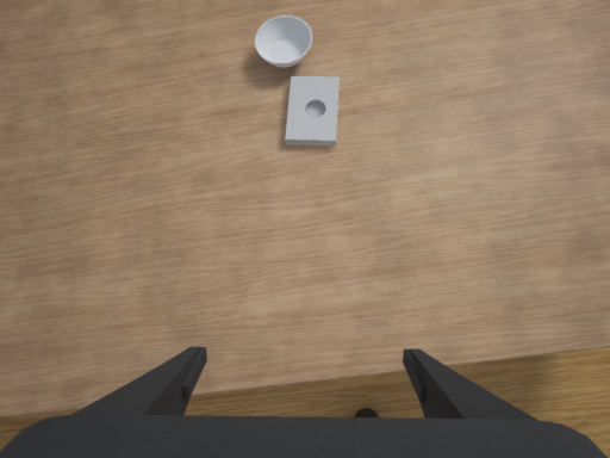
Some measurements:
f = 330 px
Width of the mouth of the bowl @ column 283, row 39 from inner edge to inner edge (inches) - 3.1 inches
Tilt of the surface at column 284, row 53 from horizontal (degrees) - 0 degrees
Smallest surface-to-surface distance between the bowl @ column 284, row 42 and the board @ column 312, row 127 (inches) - 0.6 inches
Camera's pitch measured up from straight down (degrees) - 15 degrees
